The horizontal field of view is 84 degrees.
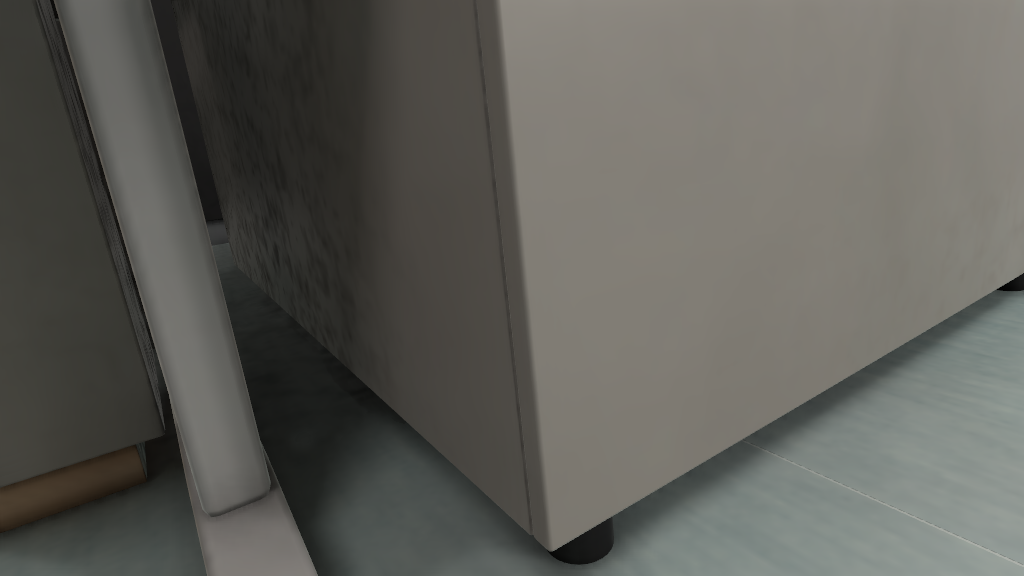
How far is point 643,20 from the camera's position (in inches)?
12.81

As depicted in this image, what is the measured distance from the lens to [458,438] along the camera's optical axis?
0.444 metres

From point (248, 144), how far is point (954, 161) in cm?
91.3

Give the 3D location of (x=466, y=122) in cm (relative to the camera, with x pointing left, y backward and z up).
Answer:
(2.6, -32.2, 9.3)

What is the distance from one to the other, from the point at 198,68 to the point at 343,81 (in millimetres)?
859

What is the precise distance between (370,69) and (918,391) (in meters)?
0.691

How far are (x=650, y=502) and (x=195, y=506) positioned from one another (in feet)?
1.263

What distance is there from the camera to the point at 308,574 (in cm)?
39.1

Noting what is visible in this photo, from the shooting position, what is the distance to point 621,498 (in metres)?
0.389

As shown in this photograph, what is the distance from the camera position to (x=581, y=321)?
34.0 cm

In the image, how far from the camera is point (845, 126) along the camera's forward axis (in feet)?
1.515

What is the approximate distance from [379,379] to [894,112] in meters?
0.539

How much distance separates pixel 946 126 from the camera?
0.562m

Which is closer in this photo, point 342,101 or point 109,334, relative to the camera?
point 342,101

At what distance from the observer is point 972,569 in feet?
1.379

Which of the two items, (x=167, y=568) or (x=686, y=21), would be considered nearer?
(x=686, y=21)

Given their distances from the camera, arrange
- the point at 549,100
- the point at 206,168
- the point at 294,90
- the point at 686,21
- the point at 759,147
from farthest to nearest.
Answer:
1. the point at 206,168
2. the point at 294,90
3. the point at 759,147
4. the point at 686,21
5. the point at 549,100

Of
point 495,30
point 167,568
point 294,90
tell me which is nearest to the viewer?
point 495,30

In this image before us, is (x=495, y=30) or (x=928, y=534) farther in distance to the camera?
(x=928, y=534)

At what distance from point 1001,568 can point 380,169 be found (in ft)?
1.804

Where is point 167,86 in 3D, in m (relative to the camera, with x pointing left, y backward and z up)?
(0.223, -0.371, 0.131)

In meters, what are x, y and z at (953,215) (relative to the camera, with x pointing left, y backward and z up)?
(-0.470, -0.609, 0.077)

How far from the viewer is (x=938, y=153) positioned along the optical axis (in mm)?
563
